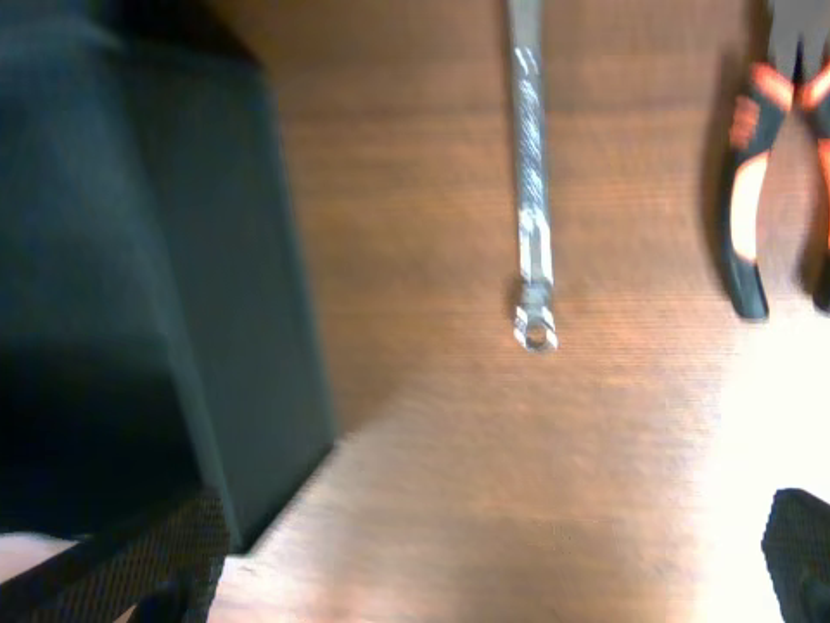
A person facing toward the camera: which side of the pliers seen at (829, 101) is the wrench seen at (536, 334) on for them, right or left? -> right
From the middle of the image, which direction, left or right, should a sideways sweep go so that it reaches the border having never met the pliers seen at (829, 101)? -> left
